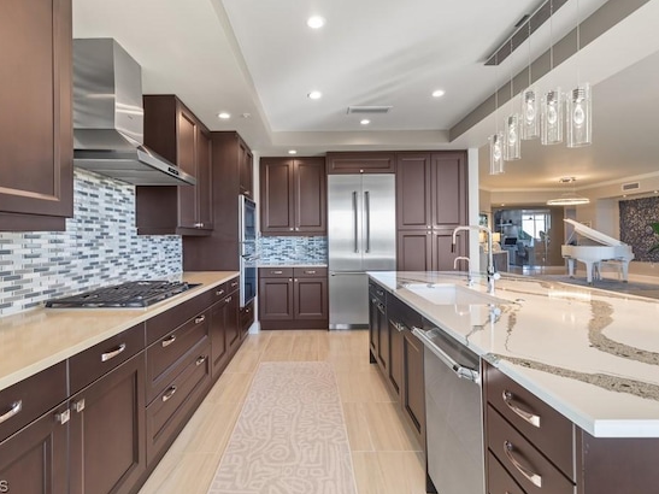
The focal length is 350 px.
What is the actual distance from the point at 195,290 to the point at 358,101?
2493 millimetres

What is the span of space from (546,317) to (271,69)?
262 cm

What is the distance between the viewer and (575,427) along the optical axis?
74 cm

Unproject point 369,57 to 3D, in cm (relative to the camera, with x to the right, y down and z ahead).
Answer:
(30, -148, 272)

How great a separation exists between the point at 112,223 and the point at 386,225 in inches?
133

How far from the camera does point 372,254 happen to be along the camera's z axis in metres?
4.87

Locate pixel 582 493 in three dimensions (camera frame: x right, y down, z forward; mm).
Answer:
(506, 495, 731)

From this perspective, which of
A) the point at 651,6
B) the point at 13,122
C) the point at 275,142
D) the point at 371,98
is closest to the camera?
the point at 13,122

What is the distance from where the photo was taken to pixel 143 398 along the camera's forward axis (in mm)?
1624

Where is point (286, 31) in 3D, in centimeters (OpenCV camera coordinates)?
(-30, -146, 234)

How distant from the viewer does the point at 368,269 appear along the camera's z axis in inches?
192

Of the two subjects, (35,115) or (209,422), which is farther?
(209,422)

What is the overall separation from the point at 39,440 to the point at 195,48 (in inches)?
84.1

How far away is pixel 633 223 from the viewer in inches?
382

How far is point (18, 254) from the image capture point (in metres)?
1.61

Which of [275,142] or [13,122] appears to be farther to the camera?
[275,142]

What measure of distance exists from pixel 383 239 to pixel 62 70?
397 cm

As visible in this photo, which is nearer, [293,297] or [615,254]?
[293,297]

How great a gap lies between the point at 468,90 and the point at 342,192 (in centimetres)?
197

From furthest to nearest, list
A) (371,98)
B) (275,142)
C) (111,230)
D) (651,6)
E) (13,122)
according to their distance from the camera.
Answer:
(275,142), (371,98), (111,230), (651,6), (13,122)

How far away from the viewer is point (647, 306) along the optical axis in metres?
1.69

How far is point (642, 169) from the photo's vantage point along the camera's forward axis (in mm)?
7985

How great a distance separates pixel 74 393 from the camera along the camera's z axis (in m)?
1.12
